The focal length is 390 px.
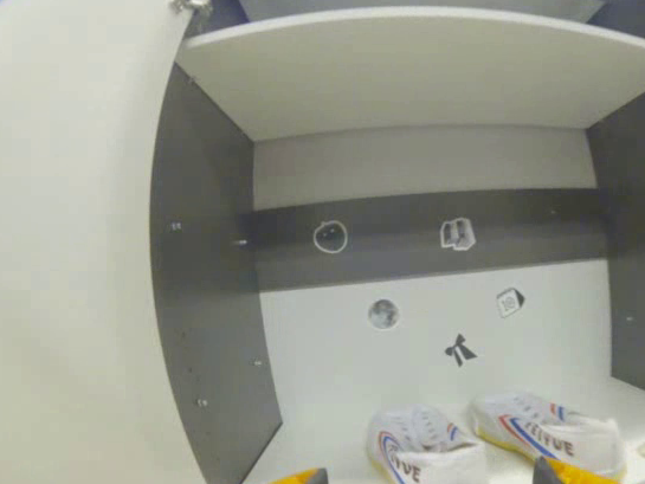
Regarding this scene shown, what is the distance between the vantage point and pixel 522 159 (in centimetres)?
47.8

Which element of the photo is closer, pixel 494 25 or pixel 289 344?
pixel 494 25

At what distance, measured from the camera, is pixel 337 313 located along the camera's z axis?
0.462 metres

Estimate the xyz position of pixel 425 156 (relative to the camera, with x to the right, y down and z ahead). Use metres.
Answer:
(0.132, -0.133, 0.487)

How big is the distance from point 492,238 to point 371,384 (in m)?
0.269

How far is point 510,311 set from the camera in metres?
0.438

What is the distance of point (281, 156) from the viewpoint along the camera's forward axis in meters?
0.494

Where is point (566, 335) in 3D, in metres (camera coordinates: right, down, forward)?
(0.331, 0.143, 0.426)

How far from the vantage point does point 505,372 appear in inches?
16.69

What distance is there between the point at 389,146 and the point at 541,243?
0.845ft

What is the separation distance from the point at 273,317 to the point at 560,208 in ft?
1.392

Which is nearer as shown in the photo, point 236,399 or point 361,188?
point 236,399

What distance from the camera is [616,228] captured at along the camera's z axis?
0.385m

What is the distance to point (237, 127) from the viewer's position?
0.440 m

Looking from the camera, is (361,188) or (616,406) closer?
(616,406)

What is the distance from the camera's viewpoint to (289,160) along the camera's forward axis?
493 mm

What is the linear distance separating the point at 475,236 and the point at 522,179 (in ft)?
0.408

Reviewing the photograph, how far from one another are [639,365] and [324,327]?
413 mm

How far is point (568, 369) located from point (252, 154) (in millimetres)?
551

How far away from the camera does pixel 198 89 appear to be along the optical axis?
0.330m

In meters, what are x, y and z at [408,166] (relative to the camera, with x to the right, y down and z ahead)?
(0.110, -0.116, 0.487)
